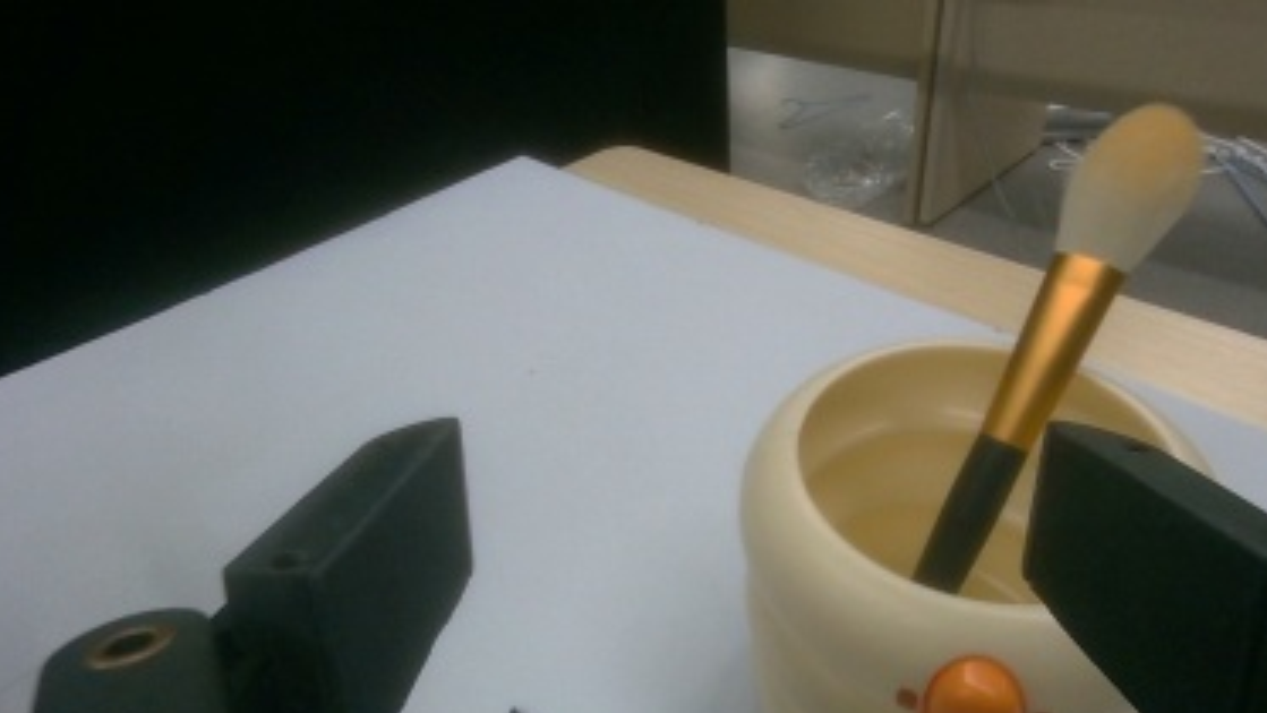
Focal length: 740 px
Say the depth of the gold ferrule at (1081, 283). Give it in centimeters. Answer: 16.3 centimeters.
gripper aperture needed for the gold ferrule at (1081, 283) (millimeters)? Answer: 14 millimeters.
